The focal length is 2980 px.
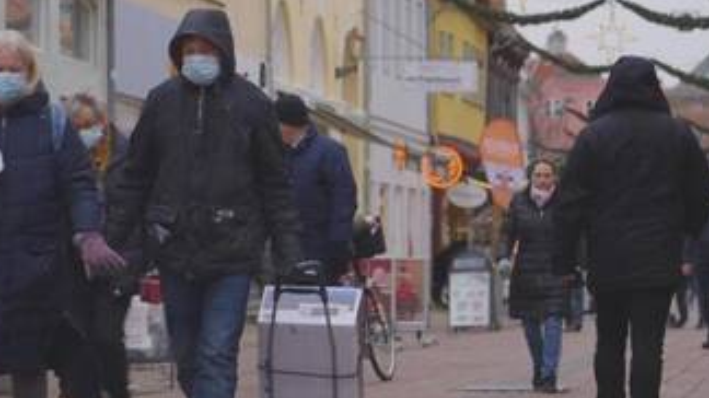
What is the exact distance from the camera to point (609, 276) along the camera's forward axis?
532 inches

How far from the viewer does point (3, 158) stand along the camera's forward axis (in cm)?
1191

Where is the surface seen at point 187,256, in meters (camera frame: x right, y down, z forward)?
(-0.68, 0.23, 12.03)

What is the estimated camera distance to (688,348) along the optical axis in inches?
1205

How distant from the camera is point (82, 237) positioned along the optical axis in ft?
38.7

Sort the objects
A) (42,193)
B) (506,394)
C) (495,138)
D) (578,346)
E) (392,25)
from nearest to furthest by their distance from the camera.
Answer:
(42,193) < (506,394) < (578,346) < (495,138) < (392,25)

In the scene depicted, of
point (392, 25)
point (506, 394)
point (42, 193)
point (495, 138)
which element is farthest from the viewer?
point (392, 25)

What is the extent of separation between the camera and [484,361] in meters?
27.2

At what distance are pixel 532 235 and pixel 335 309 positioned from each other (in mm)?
8925

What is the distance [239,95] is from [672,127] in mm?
2458

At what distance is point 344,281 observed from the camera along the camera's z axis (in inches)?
756

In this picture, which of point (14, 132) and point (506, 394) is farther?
point (506, 394)

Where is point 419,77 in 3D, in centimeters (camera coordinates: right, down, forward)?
(104, -195, 4775)

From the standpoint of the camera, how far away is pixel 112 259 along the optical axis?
11.8 metres

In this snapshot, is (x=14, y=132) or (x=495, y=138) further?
(x=495, y=138)

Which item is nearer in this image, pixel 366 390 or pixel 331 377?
pixel 331 377

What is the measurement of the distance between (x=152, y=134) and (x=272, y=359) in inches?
41.6

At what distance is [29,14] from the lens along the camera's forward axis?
30402mm

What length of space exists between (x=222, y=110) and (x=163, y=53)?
2539 centimetres

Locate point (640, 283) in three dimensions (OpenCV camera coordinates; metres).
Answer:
(1.29, 0.38, 13.43)

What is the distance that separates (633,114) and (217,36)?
2.51 meters

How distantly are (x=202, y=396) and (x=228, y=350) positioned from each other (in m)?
0.25

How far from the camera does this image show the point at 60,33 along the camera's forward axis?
104 ft
